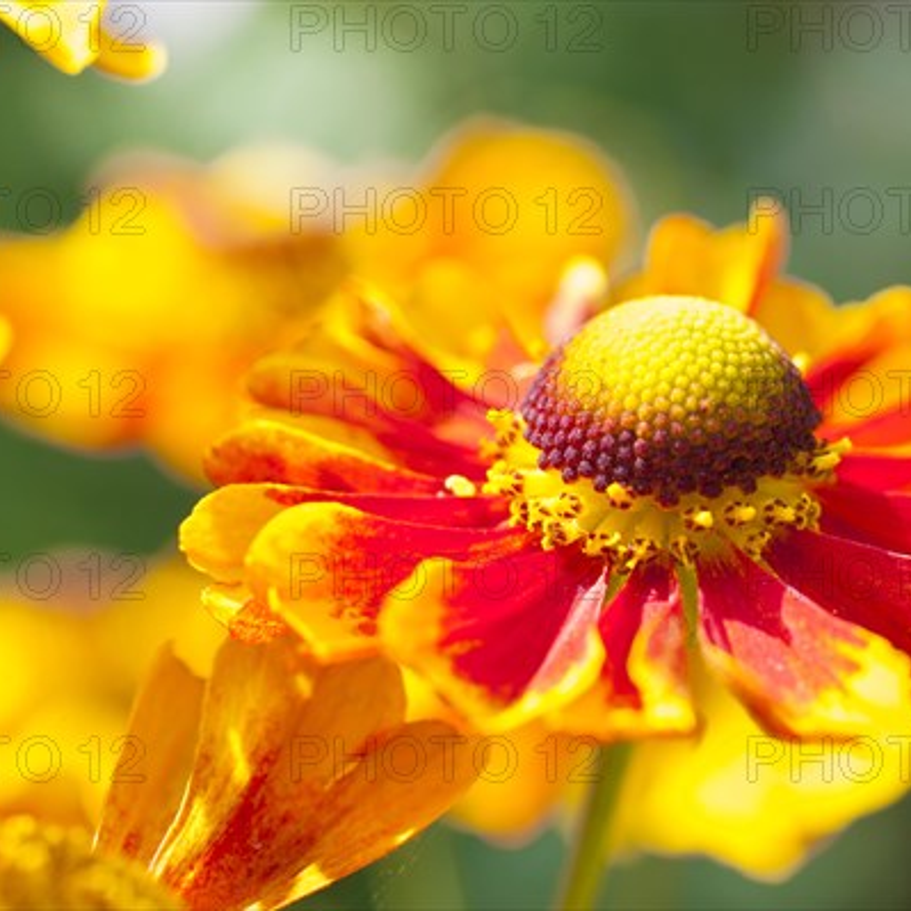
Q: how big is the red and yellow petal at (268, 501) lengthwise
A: Around 17 mm.
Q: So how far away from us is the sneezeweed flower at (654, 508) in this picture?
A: Around 196 mm.
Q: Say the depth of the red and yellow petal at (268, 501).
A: Around 182 mm.
